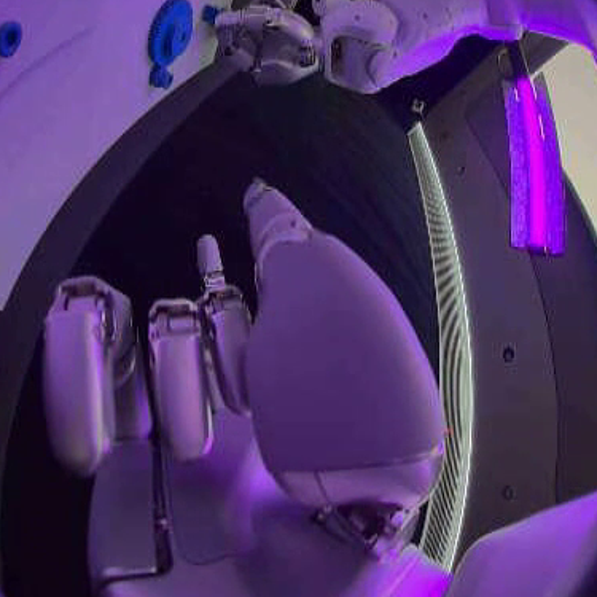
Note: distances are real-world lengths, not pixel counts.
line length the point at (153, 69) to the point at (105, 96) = 2.6 inches
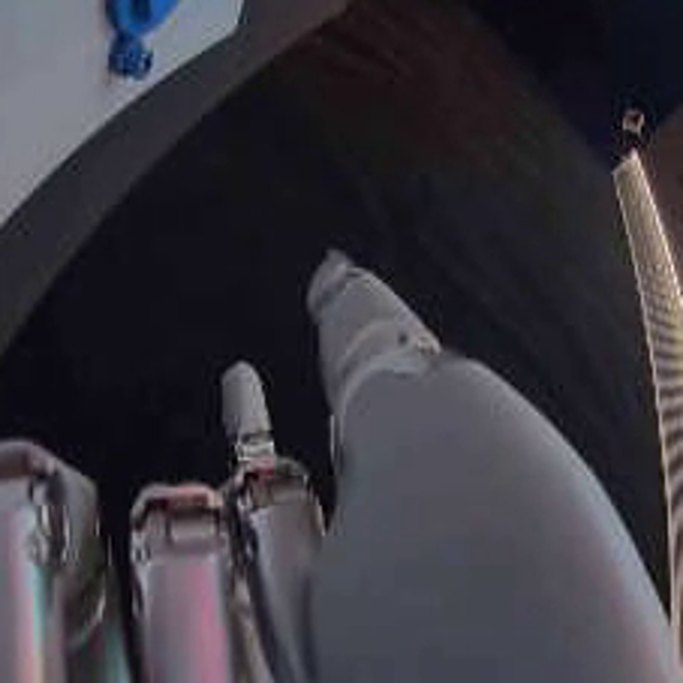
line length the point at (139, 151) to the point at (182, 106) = 2.3 inches
